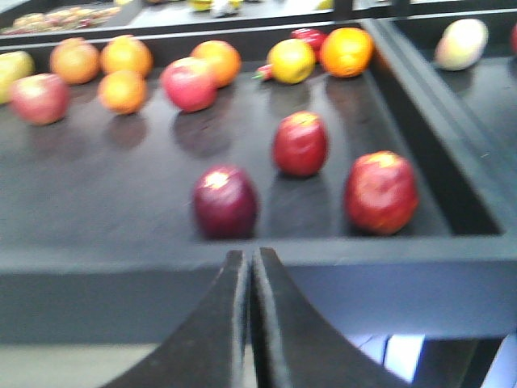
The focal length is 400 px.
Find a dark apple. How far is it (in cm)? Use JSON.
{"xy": [224, 203], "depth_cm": 40.6}
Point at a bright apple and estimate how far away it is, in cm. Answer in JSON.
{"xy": [381, 193], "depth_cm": 39.9}
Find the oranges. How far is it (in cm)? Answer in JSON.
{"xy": [125, 56], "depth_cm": 86.4}
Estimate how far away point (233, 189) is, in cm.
41.1
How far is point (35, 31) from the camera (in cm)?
128.9
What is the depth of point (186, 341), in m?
0.072
